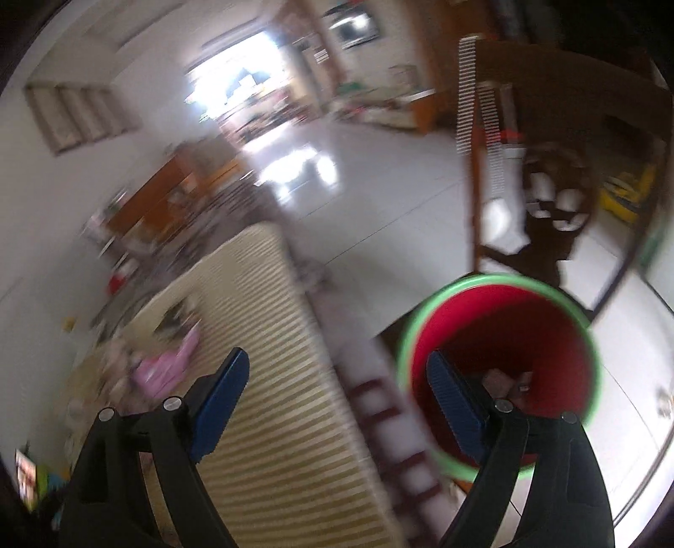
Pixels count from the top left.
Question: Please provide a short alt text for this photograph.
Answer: A blurry, tilted view of a home interior with a covered table, a wooden chair and a bright opening in the background, seen past two black gripper fingers.

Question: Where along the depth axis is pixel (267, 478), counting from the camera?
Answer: 172 millimeters

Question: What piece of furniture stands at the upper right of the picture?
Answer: A dark wooden chair

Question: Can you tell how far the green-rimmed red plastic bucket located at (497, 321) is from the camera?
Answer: 341 millimeters

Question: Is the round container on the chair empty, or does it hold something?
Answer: It holds a few small items at the bottom.

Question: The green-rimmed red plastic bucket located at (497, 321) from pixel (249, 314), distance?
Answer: 356 millimeters

